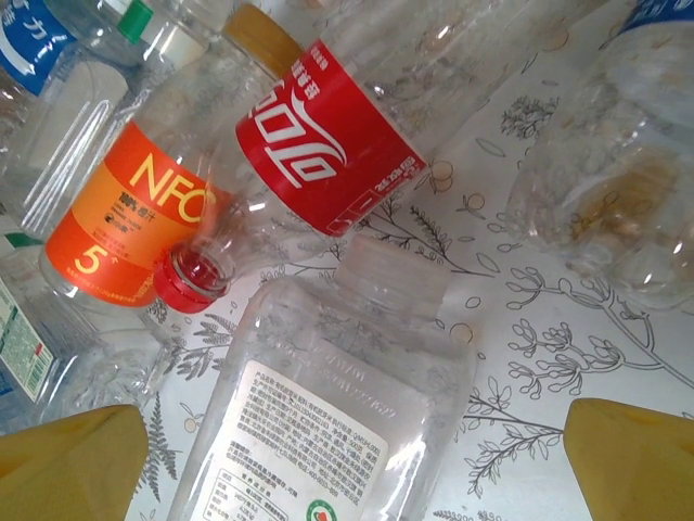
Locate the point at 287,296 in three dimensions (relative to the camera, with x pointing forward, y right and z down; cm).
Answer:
(15.8, -2.3, 1.4)

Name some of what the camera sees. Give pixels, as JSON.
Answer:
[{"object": "clear bottle", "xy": [325, 402]}]

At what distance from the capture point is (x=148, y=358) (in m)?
0.233

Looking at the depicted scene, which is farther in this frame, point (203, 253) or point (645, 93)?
point (203, 253)

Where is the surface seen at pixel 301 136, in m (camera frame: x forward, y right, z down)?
(0.141, -0.016, -0.041)

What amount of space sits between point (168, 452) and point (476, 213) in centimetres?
21.2

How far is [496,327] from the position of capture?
0.168m

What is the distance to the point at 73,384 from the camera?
0.193m

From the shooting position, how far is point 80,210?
190 millimetres

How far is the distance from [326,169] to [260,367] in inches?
2.93

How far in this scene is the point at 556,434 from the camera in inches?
6.13

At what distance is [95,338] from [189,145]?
10.3cm

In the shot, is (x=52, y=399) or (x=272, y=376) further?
(x=52, y=399)

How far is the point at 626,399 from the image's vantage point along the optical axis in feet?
0.484

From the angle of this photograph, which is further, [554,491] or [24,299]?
[24,299]

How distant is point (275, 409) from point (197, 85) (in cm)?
13.9

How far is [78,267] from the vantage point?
0.624 ft

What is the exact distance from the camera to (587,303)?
15.5 cm
